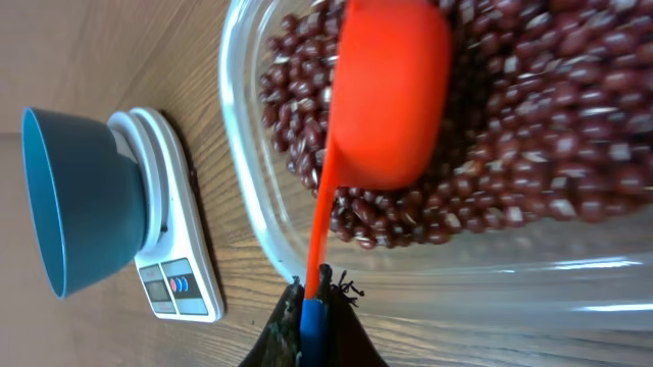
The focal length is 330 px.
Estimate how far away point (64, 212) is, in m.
0.231
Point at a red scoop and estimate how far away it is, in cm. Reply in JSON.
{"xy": [391, 80], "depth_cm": 8.9}
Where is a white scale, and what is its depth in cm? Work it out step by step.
Pixel: (173, 260)
Edge pixels: (133, 109), (189, 320)
Size in pixels = √((189 - 133)² + (320 - 109)²) = 218 px
Actual size ≈ 21.2 cm
Distance = focal length × actual size / size in pixels = 330 × 21.2 / 218 = 32.1 cm
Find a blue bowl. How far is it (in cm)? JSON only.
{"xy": [85, 185], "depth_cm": 24.3}
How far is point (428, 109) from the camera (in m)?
0.090
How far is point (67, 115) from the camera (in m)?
0.272
